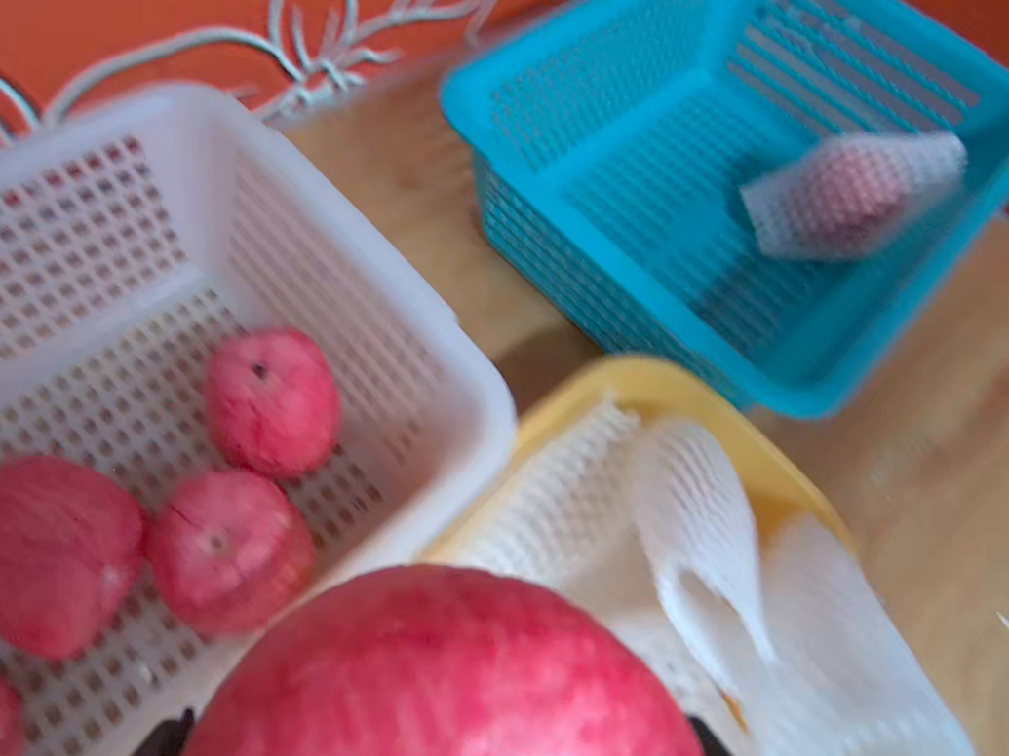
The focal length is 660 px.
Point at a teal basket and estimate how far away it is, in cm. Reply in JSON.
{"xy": [739, 54], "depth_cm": 55.4}
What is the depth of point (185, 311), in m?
0.397
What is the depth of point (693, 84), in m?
0.560
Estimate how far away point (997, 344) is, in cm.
46.7
